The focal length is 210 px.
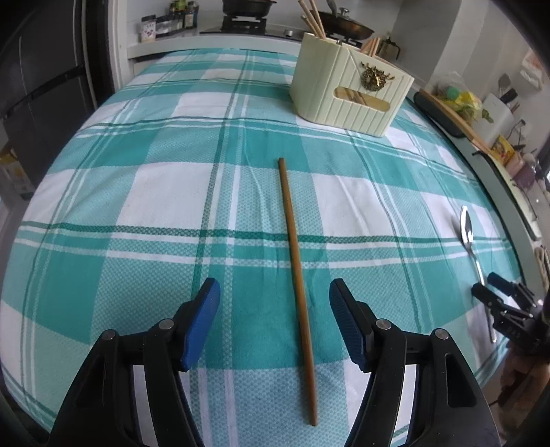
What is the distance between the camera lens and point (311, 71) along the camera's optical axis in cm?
22.3

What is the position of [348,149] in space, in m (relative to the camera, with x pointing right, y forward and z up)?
(0.097, 0.250, 0.101)

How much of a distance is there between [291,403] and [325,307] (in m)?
0.071

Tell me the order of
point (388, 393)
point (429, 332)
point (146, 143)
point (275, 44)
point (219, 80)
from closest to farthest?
point (388, 393), point (429, 332), point (146, 143), point (219, 80), point (275, 44)

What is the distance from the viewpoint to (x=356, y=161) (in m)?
0.239

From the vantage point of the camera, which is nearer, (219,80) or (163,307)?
(163,307)

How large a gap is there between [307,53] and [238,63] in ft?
0.936

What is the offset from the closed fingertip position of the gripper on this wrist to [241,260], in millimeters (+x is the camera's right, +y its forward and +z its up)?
(-22, 16, 12)

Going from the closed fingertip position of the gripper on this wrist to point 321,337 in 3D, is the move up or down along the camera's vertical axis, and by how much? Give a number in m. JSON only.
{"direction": "down", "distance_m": 0.038}

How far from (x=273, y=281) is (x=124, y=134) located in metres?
0.253

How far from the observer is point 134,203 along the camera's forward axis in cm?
15.5

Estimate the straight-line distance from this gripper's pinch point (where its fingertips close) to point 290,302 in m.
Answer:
0.021

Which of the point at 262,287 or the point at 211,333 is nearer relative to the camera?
the point at 211,333

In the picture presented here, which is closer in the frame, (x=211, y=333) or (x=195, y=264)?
(x=211, y=333)

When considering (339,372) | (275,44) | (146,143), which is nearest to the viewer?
(339,372)

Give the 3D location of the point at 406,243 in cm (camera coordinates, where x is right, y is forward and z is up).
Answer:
(13.4, 18.4, -1.6)

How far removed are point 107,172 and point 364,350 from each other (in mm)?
255

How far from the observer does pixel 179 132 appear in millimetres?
215

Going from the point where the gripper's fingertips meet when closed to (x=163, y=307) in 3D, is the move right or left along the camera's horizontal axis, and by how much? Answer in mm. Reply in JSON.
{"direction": "left", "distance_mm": 71}

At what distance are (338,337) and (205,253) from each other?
0.110 metres

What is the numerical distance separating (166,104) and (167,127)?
0.073 meters

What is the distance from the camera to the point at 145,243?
0.456 ft

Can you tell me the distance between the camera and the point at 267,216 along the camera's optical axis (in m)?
0.172

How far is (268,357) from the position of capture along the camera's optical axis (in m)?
0.113

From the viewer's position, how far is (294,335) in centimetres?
12.4

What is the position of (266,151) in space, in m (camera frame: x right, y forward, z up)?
(-0.008, 0.219, 0.082)

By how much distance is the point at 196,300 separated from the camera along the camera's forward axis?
9.3 centimetres
